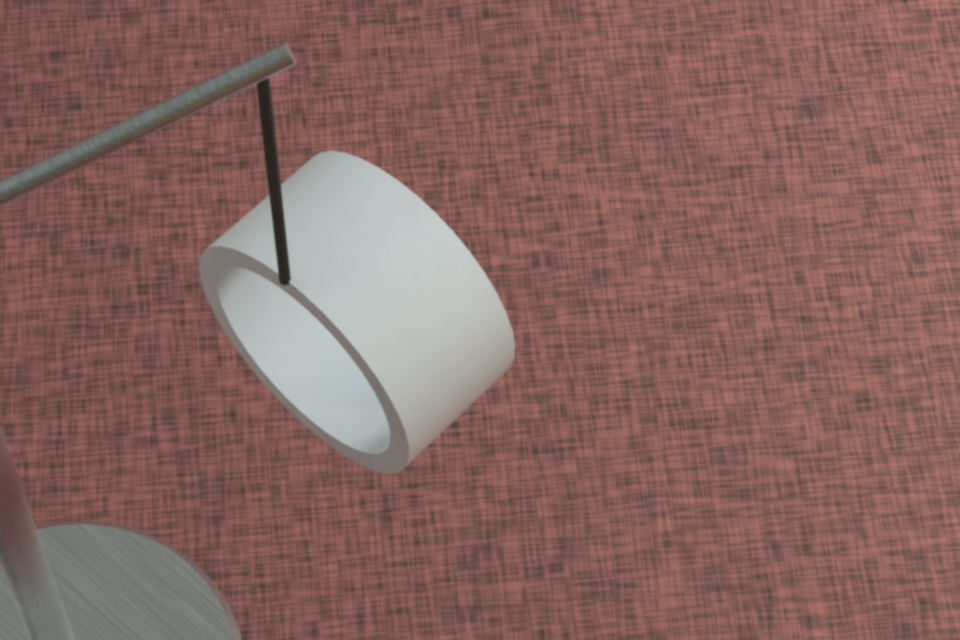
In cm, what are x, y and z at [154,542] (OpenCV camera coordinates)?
(-12.7, 8.7, 93.1)

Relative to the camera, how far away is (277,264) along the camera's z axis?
0.699 meters

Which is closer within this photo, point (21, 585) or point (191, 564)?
point (21, 585)

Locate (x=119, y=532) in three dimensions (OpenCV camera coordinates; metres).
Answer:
(-0.141, 0.083, 0.933)

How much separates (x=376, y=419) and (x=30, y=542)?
4.81 inches

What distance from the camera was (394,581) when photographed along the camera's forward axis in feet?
3.082

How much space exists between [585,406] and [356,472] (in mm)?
98

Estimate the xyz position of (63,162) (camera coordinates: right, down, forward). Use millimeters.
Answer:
(-108, -41, 620)

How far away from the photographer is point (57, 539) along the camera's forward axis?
93.1cm

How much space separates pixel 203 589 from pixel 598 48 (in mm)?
314

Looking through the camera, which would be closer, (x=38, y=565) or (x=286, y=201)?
(x=286, y=201)

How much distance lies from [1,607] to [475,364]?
276mm

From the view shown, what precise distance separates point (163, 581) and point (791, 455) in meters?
0.257

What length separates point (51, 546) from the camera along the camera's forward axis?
0.929 meters

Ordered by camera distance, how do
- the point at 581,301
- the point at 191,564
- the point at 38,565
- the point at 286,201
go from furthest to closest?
1. the point at 581,301
2. the point at 191,564
3. the point at 38,565
4. the point at 286,201

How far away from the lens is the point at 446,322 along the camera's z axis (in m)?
0.719

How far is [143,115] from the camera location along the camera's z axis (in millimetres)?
618

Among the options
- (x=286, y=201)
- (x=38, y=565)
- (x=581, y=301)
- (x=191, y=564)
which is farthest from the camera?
(x=581, y=301)

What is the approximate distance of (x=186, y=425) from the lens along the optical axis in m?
0.972

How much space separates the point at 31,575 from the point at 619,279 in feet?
1.024

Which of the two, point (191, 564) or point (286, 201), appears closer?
point (286, 201)

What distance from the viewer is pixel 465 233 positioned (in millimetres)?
1020

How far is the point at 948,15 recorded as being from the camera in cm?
108.2
